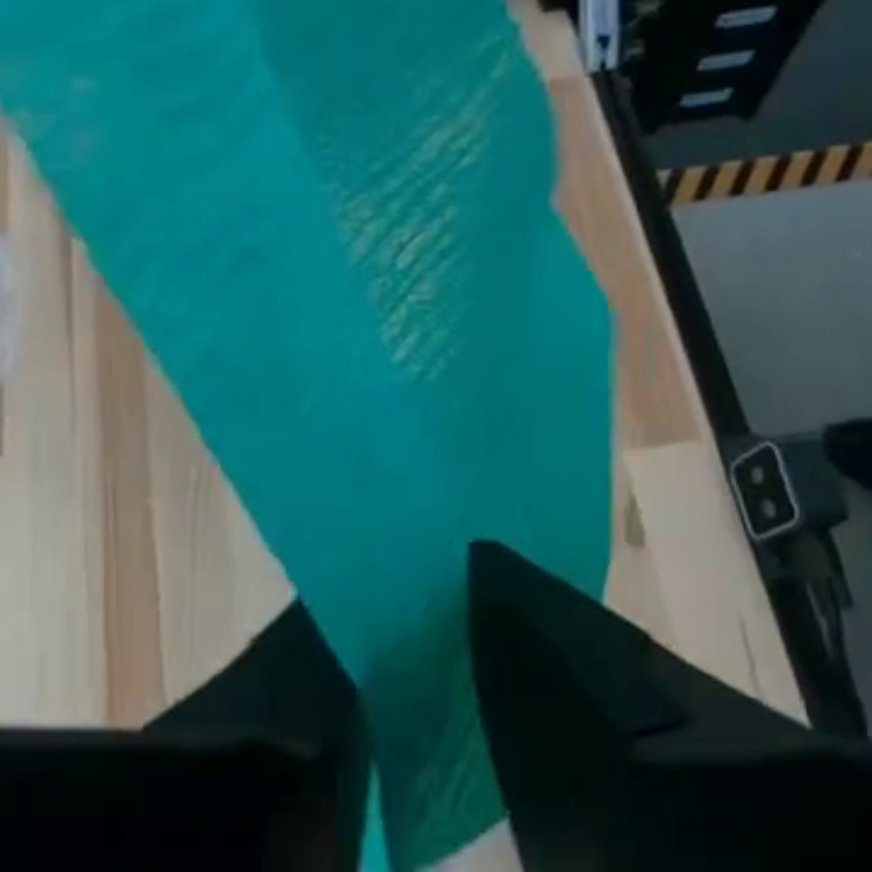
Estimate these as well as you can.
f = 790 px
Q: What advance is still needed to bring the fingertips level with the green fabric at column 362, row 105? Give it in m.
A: 0.017 meters
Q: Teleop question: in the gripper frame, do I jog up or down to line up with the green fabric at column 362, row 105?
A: Up
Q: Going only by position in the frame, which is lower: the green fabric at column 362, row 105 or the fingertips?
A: The fingertips
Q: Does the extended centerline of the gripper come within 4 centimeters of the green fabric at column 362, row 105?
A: No
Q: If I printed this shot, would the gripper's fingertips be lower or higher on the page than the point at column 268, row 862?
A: Higher
